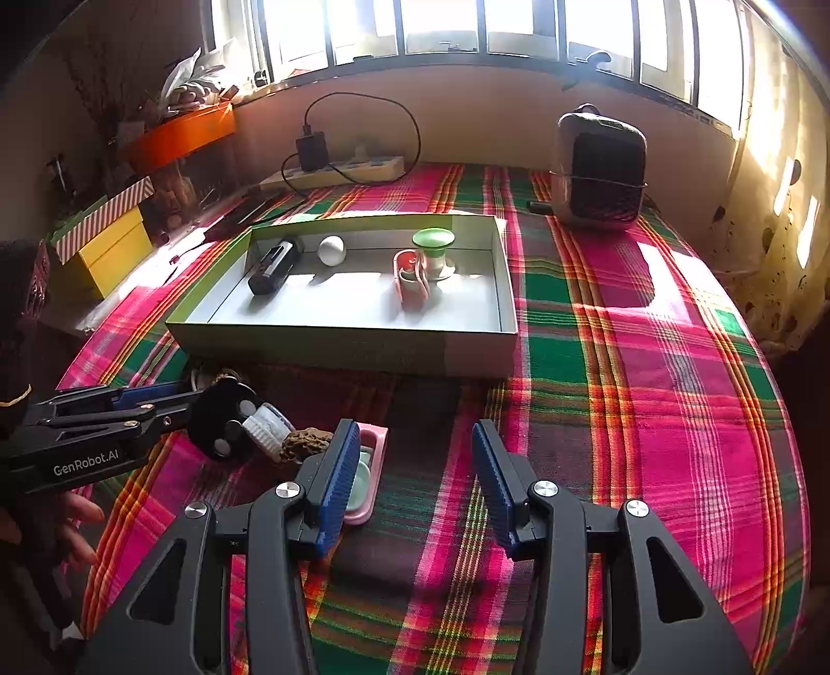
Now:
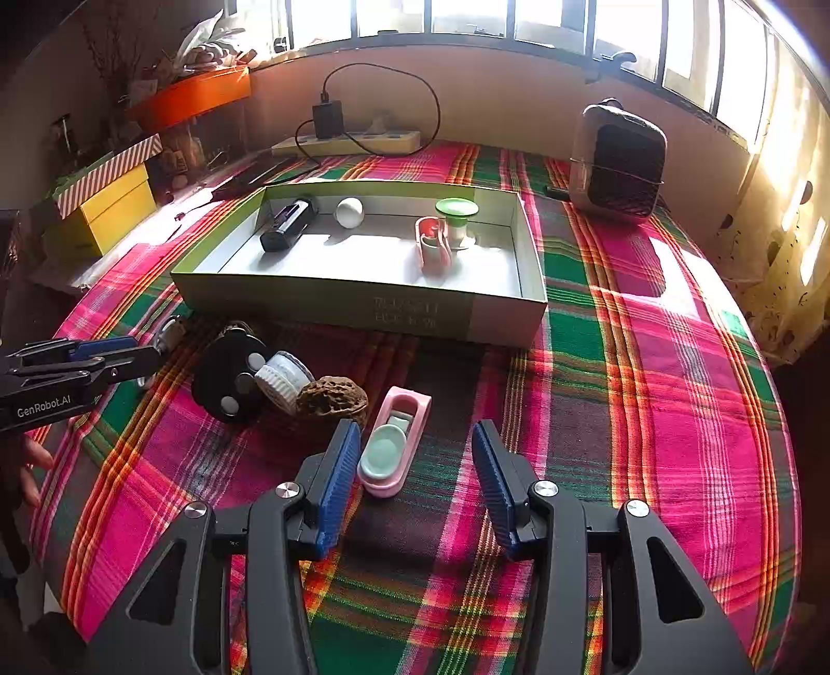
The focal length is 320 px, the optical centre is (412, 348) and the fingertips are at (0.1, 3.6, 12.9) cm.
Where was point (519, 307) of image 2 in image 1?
[491, 340]
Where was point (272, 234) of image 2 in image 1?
[258, 278]
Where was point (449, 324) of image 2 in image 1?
[426, 360]
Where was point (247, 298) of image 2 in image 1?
[237, 345]
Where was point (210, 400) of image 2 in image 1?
[205, 442]
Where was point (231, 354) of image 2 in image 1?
[223, 401]
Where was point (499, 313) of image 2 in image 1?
[473, 347]
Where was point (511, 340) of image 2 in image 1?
[489, 371]
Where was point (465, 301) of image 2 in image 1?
[438, 338]
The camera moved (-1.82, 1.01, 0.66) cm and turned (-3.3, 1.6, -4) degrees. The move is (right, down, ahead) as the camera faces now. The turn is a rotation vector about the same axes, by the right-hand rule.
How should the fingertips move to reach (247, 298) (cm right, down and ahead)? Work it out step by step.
Match in image 1: (237, 345)
Lens distortion: too large to triangulate
Depth by eye ≈ 18.0 cm
Right of the camera ≈ -10.3 cm
Down from the camera ≈ -3.1 cm
Offset = (right, down, depth) − fingertips = (-10.3, -3.1, 18.0) − (0.1, 3.6, 12.9) = (-10.4, -6.7, 5.1) cm
Is that point where the fingertips would close? no
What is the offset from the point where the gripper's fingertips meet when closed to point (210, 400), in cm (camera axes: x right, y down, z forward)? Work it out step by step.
Match in image 1: (205, 442)
Lens distortion: too large to triangulate
Depth by eye ≈ 13.3 cm
Right of the camera ≈ -9.9 cm
Down from the camera ≈ 2.6 cm
Offset = (right, down, depth) − fingertips = (-9.9, 2.6, 13.3) − (0.1, 3.6, 12.9) = (-10.0, -1.0, 0.4) cm
Is that point where the fingertips would close? no
